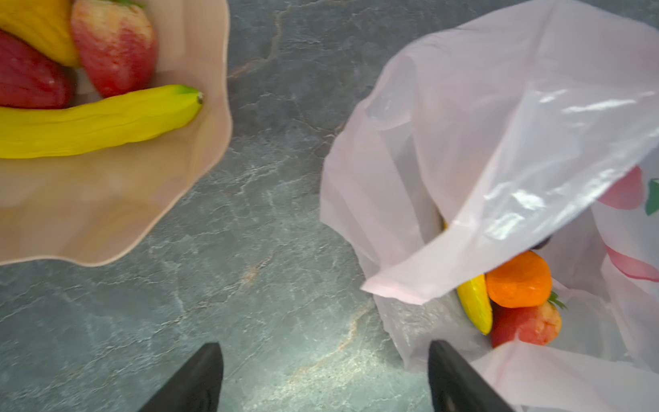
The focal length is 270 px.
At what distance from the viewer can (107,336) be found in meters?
0.219

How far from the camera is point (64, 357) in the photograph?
0.211m

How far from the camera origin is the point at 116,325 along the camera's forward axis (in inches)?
8.69

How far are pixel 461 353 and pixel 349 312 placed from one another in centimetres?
13.6

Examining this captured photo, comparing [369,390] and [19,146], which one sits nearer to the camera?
[19,146]

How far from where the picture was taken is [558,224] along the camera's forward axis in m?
0.119

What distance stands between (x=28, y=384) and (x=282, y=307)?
0.203 m

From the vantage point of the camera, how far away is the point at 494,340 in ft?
0.979

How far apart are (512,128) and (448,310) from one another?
0.773 feet

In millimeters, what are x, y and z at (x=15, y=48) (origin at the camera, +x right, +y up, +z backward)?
(-214, 101, -176)

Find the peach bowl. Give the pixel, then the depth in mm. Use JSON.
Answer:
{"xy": [54, 217], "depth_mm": 188}

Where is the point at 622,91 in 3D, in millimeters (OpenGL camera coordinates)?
(114, 42, -110)

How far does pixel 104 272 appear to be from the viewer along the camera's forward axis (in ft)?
0.723

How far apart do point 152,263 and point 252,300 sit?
92mm

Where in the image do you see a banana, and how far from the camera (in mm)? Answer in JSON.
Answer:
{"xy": [474, 306], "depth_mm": 279}

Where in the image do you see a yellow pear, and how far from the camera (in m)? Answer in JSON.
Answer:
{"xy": [12, 4], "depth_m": 0.163}

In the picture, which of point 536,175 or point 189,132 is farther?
point 189,132

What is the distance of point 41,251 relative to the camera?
0.168 metres

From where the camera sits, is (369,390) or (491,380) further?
(369,390)

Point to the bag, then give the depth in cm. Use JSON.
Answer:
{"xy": [514, 135], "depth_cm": 10.9}

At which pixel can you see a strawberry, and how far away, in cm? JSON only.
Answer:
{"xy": [526, 322], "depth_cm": 27.6}

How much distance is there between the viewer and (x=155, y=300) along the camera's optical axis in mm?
229
